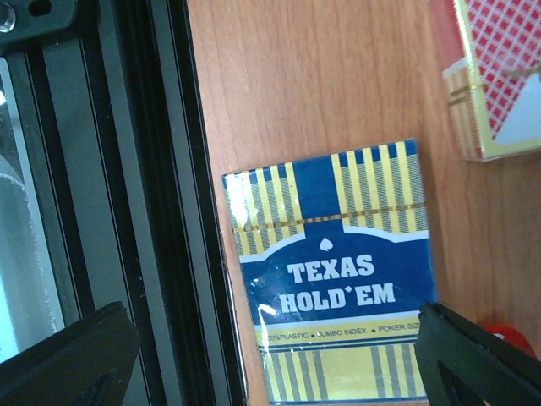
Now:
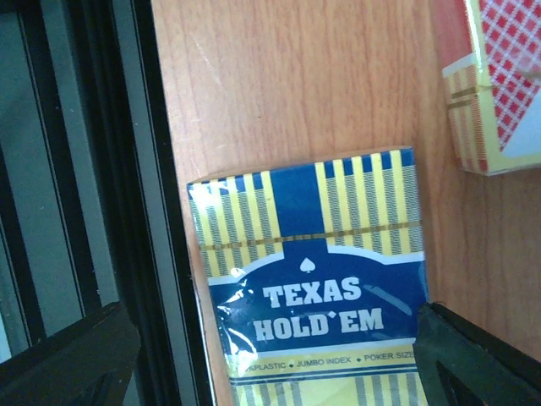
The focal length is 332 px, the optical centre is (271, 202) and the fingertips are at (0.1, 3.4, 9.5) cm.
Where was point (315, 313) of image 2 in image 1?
[334, 287]
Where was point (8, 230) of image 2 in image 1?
[66, 222]
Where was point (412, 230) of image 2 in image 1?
[418, 211]
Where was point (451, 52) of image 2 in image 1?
[448, 57]
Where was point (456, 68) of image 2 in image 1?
[452, 70]
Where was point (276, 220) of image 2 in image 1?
[298, 204]
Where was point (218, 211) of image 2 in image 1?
[248, 198]
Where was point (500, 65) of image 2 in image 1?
[489, 66]
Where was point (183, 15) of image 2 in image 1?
[217, 35]
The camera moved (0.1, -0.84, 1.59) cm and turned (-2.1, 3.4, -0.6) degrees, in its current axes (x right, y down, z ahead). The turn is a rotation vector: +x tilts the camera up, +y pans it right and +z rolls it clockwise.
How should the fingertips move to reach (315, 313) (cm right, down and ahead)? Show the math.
Match in image 1: (334, 287)
Lens distortion: small
With the camera's turn undone = (334, 287) rotated by (2.1, -3.4, 0.6) degrees = (313, 274)
Disparity in y = 274 - 313 = -39 px
Pixels from centre = 274 - 202 = 72 px
Depth = (focal length * move down - pixels from centre * move ahead) / disparity = (332 * (-0.84) - 72 * 1.59) / (-39) = (-278.88 - 114.48) / (-39) = -393.36 / (-39) = 10.1 cm
Right of the camera = (x - centre x) * depth / focal length = (315 - 271) * 10.1 / 332 = 1.3 cm
Down from the camera = (y - centre y) * depth / focal length = (313 - 202) * 10.1 / 332 = 3.4 cm
Offset = (right, down, depth) - fingertips = (1.3, 3.4, 10.1) - (0.1, 3.4, 9.5) = (1.2, 0.0, 0.6) cm
Would the fingertips close on that exact spot? maybe
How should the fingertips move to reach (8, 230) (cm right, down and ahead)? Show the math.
Match in image 1: (66, 222)
Lens distortion: small
With the camera's turn undone = (66, 222) rotated by (2.1, -3.4, 0.6) degrees = (38, 208)
Disparity in x = 38 - 8 = 30 px
Pixels from centre = 38 - 271 = -233 px
Depth = (focal length * move right - pixels from centre * move ahead) / disparity = (332 * 0.1 - (-233) * 1.59) / 30 = (33.2 - (-370.47)) / 30 = 403.67 / 30 = 13.5 cm
Right of the camera = (x - centre x) * depth / focal length = (8 - 271) * 13.5 / 332 = -10.7 cm
Down from the camera = (y - centre y) * depth / focal length = (230 - 202) * 13.5 / 332 = 1.1 cm
Offset = (right, down, depth) - fingertips = (-10.7, 1.1, 13.5) - (0.1, 3.4, 9.5) = (-10.8, -2.3, 4.0) cm
Would the fingertips close on that exact spot? no
